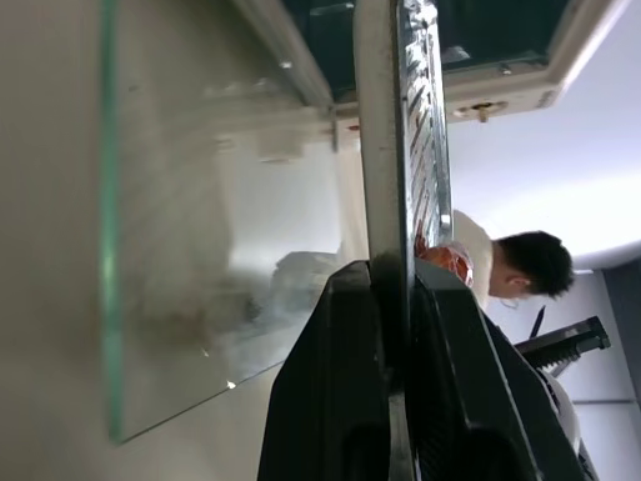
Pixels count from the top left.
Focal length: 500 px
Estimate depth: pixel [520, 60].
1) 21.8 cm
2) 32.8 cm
2) 32.8 cm
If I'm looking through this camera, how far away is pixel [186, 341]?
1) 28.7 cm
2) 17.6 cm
2) 17.6 cm
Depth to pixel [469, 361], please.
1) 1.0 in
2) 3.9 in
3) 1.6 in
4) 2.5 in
4) 2.5 in
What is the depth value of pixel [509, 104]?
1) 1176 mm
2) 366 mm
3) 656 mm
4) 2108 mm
2) 366 mm
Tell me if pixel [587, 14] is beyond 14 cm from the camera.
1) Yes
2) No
1) Yes
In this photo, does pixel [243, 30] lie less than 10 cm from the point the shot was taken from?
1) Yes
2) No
2) No
